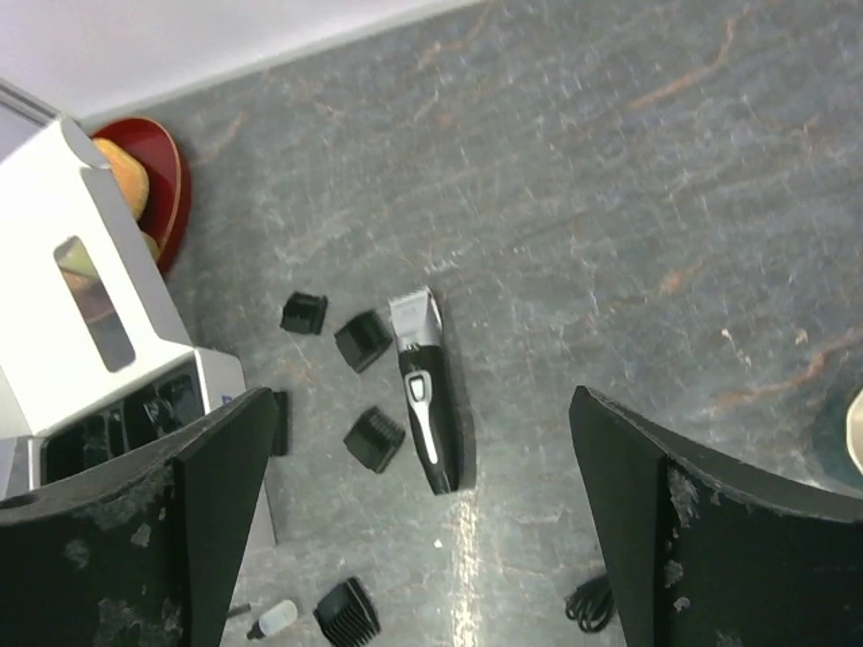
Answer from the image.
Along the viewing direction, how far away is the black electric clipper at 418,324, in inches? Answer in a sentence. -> The black electric clipper at 418,324 appears at a camera distance of 18.4 inches.
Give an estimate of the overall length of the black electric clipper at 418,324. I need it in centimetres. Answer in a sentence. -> The overall length of the black electric clipper at 418,324 works out to 17.7 centimetres.
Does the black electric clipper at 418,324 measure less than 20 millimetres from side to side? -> No
